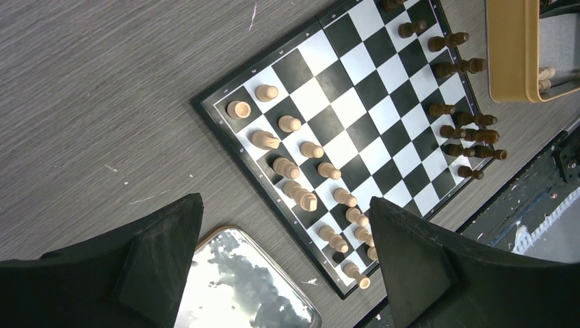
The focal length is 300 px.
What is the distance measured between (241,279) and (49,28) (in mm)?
279

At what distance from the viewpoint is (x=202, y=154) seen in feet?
0.922

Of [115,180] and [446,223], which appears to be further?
[446,223]

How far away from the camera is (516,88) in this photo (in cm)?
36.0

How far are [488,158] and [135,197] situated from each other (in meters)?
0.428

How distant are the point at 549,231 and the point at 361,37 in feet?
1.572

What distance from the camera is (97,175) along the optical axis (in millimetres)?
254

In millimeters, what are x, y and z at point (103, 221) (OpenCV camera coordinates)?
(-166, 50, 262)

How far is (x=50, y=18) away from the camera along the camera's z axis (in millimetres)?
224

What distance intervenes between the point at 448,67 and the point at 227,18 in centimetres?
24.0

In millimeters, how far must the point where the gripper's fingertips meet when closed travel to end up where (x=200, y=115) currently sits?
161

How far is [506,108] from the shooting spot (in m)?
0.411

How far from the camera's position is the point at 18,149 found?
0.232 m

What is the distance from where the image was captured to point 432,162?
35.9cm

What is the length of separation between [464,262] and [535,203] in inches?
20.95

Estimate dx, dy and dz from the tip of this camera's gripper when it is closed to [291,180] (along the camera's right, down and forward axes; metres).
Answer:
(0.005, -0.002, 0.149)

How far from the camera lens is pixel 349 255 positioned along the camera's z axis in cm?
34.1

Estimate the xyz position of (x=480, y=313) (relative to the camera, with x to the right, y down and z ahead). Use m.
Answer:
(0.042, 0.032, 0.064)

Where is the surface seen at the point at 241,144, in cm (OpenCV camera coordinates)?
(-4.5, -1.9, 27.6)

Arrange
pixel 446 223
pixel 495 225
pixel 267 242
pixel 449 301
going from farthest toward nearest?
1. pixel 495 225
2. pixel 446 223
3. pixel 267 242
4. pixel 449 301

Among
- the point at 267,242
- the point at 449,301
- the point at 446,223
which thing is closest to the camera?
the point at 449,301

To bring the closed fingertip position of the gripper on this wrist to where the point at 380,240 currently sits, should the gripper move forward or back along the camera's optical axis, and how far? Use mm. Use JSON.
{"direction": "back", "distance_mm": 18}

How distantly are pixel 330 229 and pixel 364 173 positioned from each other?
0.073 metres

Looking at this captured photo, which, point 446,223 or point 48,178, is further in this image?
point 446,223

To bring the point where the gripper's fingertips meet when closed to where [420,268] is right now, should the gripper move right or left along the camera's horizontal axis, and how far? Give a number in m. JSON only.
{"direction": "right", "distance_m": 0.044}

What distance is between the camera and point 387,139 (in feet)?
1.084

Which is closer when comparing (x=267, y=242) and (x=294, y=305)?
(x=267, y=242)
